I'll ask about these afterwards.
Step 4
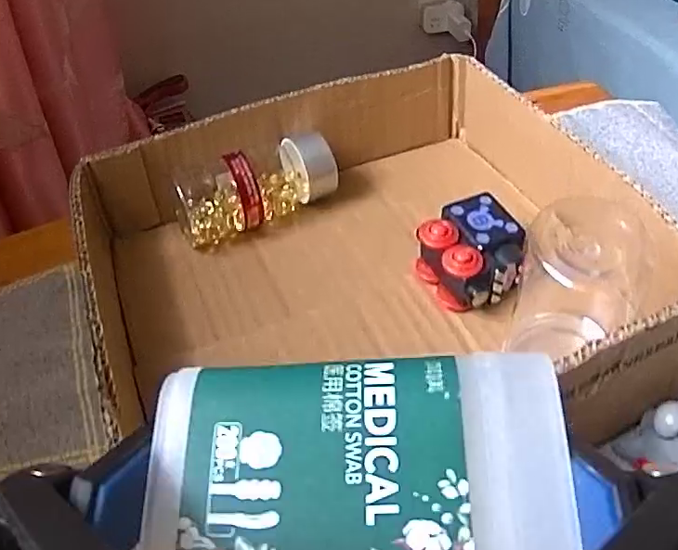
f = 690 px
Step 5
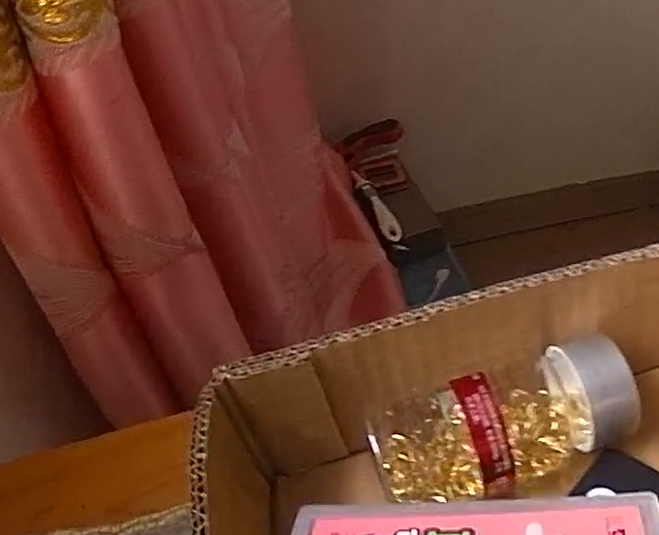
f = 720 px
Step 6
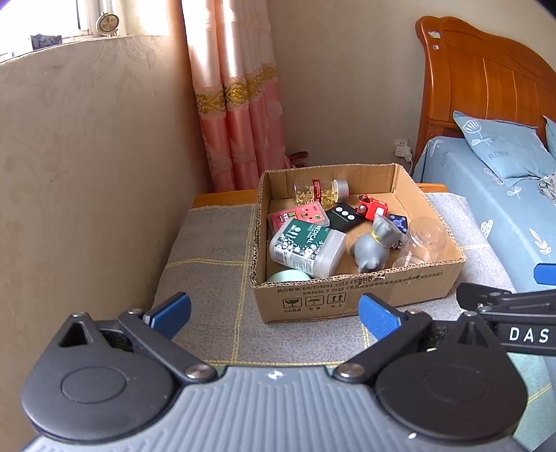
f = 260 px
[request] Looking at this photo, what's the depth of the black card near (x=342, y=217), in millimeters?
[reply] 400 millimeters
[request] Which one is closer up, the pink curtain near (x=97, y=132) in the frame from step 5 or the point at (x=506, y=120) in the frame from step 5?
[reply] The pink curtain near (x=97, y=132) in the frame from step 5
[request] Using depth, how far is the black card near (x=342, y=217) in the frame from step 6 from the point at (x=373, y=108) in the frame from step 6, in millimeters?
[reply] 1003 millimeters
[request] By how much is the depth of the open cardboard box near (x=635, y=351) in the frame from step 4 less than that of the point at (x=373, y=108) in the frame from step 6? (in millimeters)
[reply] 868 millimeters
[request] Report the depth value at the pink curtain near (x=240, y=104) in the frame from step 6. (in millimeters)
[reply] 510 millimeters
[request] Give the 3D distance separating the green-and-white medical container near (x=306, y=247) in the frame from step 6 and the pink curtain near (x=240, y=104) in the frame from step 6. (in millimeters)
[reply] 376 millimeters
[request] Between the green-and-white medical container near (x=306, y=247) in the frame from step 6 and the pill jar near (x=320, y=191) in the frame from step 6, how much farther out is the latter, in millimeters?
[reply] 105 millimeters
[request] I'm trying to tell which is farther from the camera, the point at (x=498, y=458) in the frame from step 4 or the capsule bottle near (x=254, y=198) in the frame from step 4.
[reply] The capsule bottle near (x=254, y=198) in the frame from step 4
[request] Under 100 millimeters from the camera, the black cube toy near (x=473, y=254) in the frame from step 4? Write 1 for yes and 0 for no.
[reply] 0
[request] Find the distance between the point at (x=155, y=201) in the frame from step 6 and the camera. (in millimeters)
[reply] 406 millimeters
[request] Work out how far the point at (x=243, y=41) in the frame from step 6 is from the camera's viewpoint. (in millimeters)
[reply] 478 millimeters
